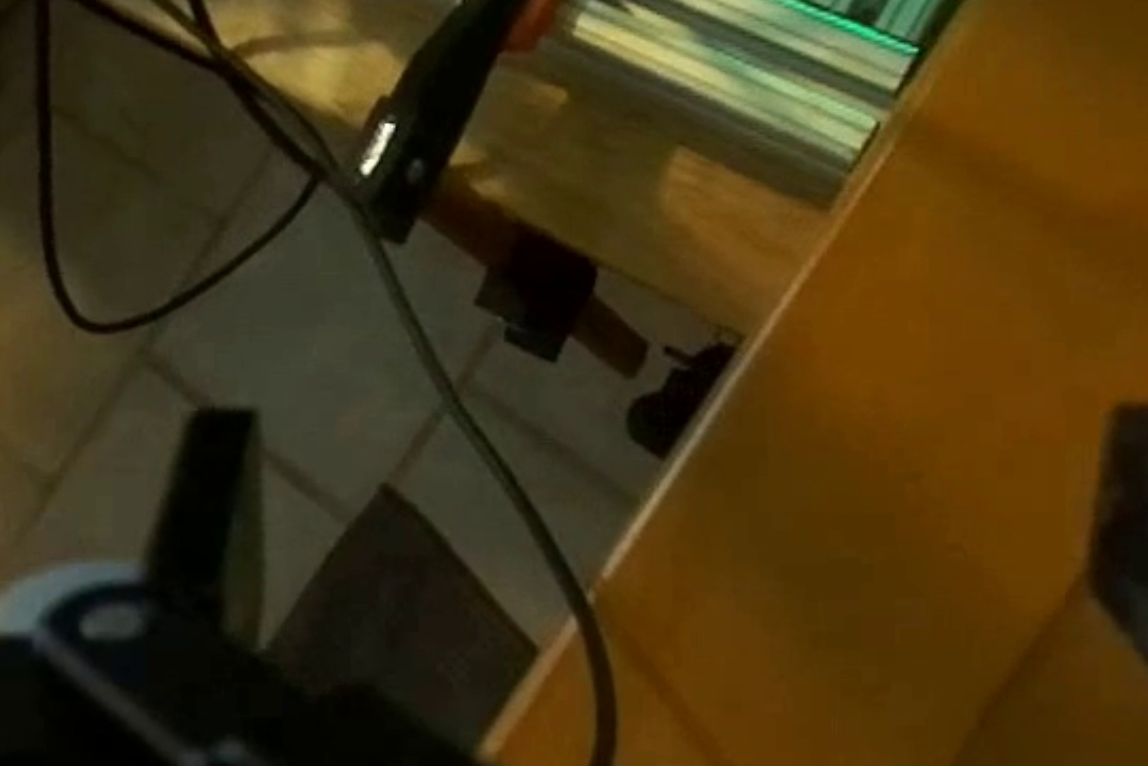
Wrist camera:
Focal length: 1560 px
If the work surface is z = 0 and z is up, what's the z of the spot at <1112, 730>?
Its height is 0.0 cm.

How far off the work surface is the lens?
It's 33.4 cm up.

